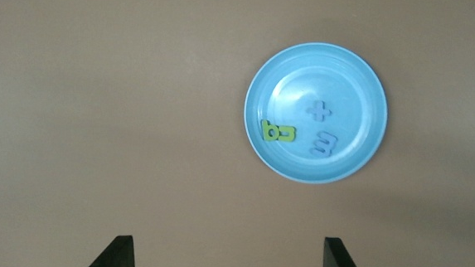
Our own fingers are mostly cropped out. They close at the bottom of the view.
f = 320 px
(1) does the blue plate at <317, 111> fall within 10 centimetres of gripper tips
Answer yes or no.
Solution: No.
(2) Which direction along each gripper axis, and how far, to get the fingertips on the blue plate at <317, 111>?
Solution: 10.9 centimetres right, 6.8 centimetres up and 31.2 centimetres forward.
